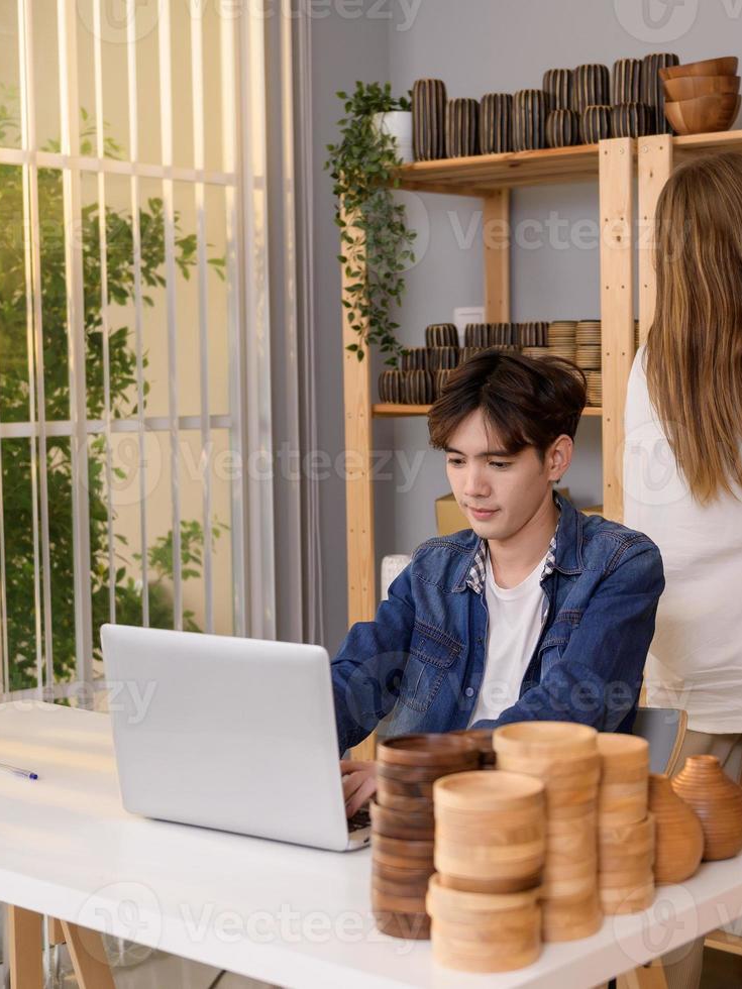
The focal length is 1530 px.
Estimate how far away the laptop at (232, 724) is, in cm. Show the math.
Endpoints: (102, 626), (363, 845)
Real span ≈ 38.8 cm
Apparent span = sqrt((363 - 102)^2 + (845 - 626)^2) = 341 px
Depth = focal length * real span / apparent span = 1530 * 38.8 / 341 = 174.1 cm
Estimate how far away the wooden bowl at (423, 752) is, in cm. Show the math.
Endpoints: (378, 750), (480, 749)
Real span ≈ 9.9 cm
Apparent span = sqrt((480 - 378)^2 + (750 - 749)^2) = 102 px
Depth = focal length * real span / apparent span = 1530 * 9.9 / 102 = 148.5 cm
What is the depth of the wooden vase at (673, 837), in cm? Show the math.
Endpoints: (667, 777), (674, 884)
Real span ≈ 11.1 cm
Apparent span = sqrt((674 - 667)^2 + (884 - 777)^2) = 107 px
Depth = focal length * real span / apparent span = 1530 * 11.1 / 107 = 158.7 cm
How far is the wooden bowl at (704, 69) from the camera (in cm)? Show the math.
Endpoints: (660, 70), (738, 66)
Real span ≈ 16.3 cm
Apparent span = sqrt((738 - 660)^2 + (70 - 66)^2) = 78 px
Depth = focal length * real span / apparent span = 1530 * 16.3 / 78 = 319.7 cm
